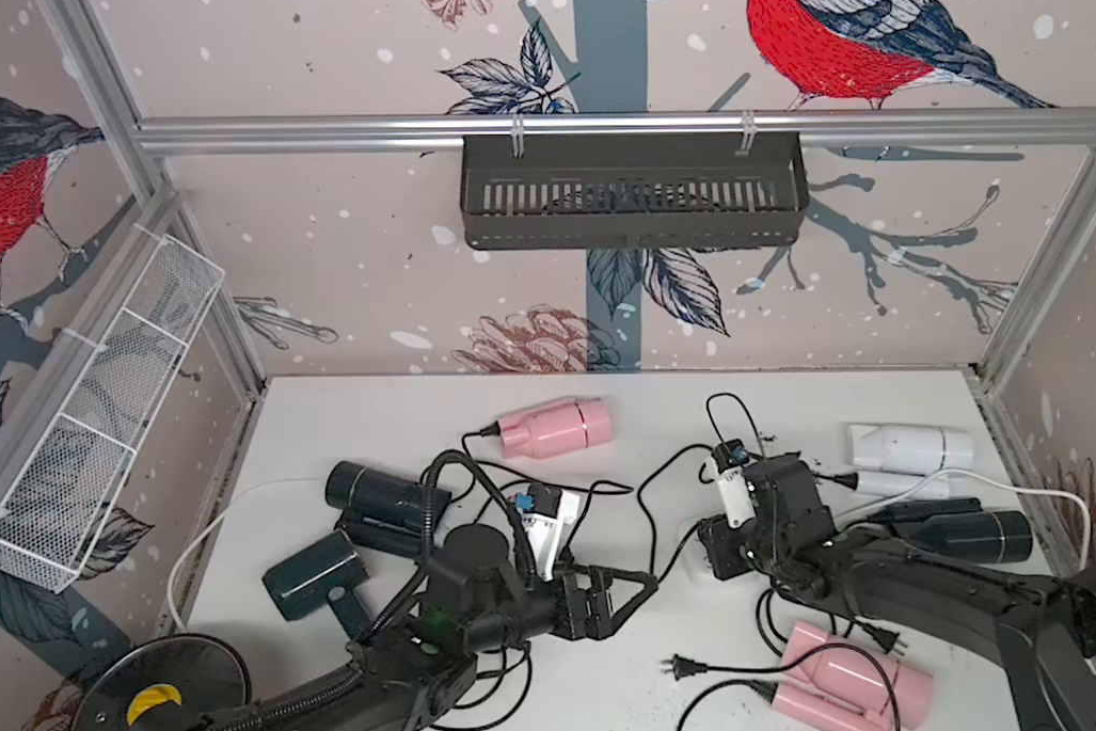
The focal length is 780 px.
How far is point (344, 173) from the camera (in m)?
1.02
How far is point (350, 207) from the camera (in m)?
1.05
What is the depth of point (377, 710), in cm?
56.9
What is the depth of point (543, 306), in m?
1.18
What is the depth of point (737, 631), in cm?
94.9
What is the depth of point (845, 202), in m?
1.04
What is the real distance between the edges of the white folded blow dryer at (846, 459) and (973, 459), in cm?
17.0
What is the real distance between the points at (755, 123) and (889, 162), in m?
0.20
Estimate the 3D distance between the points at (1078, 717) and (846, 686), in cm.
40.2
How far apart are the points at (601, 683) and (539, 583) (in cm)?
23.4
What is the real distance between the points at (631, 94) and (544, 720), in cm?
75.2
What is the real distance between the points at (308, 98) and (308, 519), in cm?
53.5
